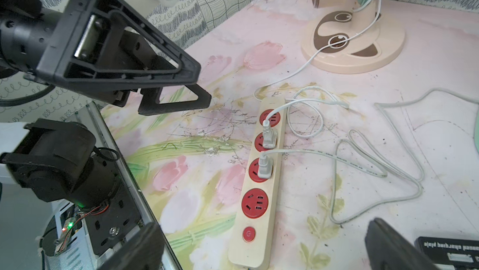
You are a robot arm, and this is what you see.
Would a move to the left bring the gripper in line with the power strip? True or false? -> true
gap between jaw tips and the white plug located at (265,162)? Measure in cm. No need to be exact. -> approximately 21 cm
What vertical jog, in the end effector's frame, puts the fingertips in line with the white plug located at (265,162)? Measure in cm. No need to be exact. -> down by 11 cm
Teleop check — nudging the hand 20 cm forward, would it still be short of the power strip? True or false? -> false
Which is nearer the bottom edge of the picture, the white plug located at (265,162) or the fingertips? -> the fingertips
